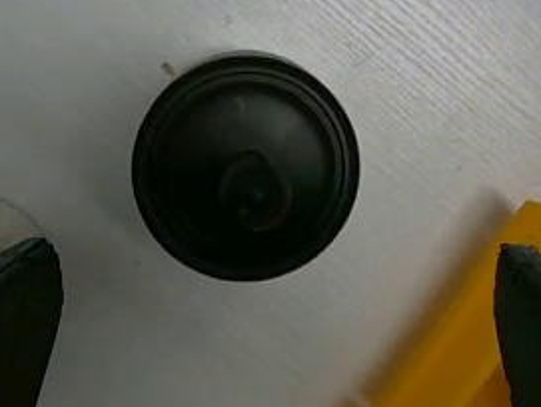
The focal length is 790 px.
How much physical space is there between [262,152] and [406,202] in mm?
135

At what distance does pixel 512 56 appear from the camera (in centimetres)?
31.8

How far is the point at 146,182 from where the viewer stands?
0.683 feet

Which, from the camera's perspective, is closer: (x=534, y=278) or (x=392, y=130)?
(x=534, y=278)

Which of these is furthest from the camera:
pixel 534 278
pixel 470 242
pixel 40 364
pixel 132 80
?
pixel 470 242

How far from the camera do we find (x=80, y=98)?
0.309 metres

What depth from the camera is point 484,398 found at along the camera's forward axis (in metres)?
0.342

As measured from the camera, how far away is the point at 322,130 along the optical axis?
209 millimetres

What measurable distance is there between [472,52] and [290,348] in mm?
145

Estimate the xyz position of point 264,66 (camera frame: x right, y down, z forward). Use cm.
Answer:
(-0.1, -3.6, 20.6)

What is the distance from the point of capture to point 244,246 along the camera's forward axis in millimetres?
213

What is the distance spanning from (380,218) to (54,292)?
0.197 metres

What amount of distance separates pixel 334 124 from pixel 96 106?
0.434ft

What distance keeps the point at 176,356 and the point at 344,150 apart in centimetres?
15.5

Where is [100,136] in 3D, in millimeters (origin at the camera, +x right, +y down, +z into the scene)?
(-67, -27, 312)

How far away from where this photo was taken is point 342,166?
213 millimetres

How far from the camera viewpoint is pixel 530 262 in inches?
5.07

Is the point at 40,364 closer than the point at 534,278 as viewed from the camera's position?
No

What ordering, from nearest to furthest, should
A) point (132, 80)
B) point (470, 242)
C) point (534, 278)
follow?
1. point (534, 278)
2. point (132, 80)
3. point (470, 242)

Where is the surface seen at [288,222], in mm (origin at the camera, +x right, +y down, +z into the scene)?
(5, 5, 213)

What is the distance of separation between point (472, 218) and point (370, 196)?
45 millimetres

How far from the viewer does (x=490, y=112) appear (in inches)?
12.67
